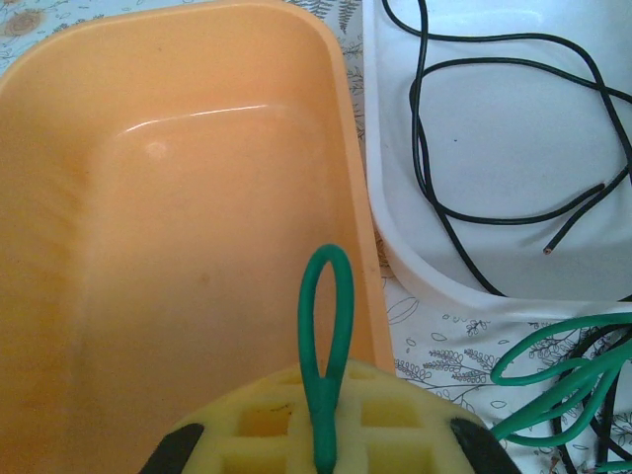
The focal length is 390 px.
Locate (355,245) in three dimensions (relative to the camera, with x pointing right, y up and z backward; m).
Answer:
(0.013, -0.003, -0.136)

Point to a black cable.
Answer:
(425, 148)

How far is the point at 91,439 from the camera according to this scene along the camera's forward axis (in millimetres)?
171

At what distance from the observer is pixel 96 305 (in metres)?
0.20

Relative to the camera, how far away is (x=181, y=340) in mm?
186

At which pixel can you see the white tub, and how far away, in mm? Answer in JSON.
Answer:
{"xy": [513, 138], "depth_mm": 215}

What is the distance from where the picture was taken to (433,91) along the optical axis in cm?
23.3

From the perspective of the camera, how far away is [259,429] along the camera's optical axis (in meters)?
0.07

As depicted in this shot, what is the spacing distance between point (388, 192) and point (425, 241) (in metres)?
0.03

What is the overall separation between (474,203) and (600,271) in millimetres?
66

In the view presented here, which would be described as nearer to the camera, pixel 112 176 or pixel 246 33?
pixel 246 33

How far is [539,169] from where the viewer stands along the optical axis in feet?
0.68

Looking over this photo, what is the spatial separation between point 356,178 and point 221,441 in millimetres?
101

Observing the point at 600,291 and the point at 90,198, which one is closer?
the point at 600,291

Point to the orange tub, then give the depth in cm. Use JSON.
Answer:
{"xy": [179, 197], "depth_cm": 21.7}

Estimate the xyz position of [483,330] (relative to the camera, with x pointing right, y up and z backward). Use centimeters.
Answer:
(7.7, -4.3, -17.9)

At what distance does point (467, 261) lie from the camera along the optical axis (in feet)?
0.62

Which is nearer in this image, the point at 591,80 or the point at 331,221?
the point at 331,221

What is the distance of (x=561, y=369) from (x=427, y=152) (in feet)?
0.41

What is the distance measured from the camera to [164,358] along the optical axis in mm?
183
